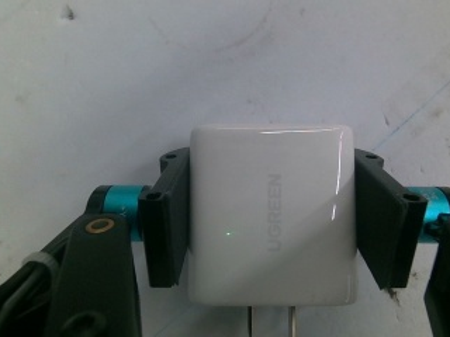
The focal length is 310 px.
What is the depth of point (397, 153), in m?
0.109
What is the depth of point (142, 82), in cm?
11.3
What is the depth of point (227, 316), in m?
0.104
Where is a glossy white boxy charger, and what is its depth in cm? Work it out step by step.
Location: (272, 254)
Edge pixels: (272, 125), (272, 305)
Size in pixels = 305 − 125 = 180 px
True size ≈ 4.8 cm
Distance = focal length × true size / size in pixels = 310 × 4.8 / 180 = 8.3 cm
